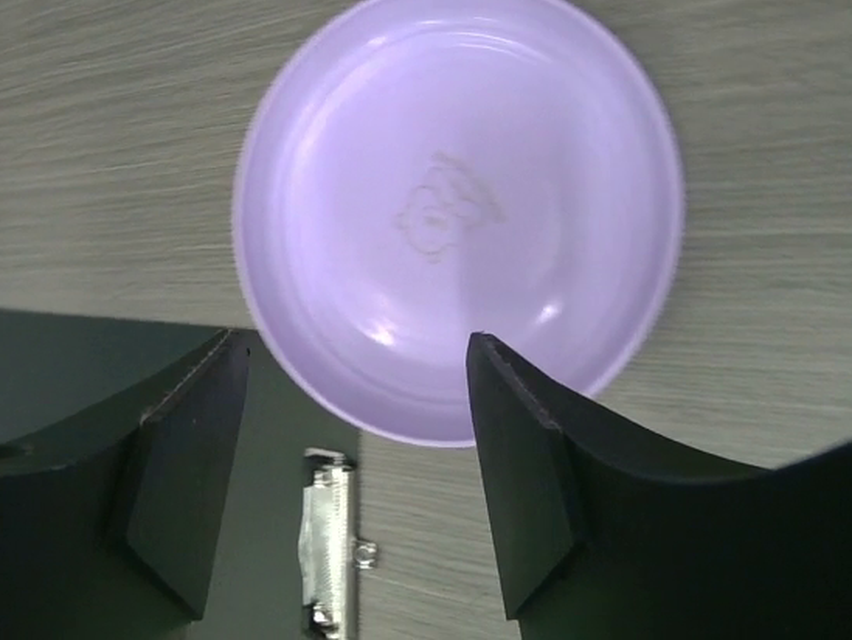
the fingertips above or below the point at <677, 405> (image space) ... above
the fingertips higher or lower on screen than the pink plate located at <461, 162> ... lower
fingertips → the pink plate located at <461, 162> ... 15 centimeters
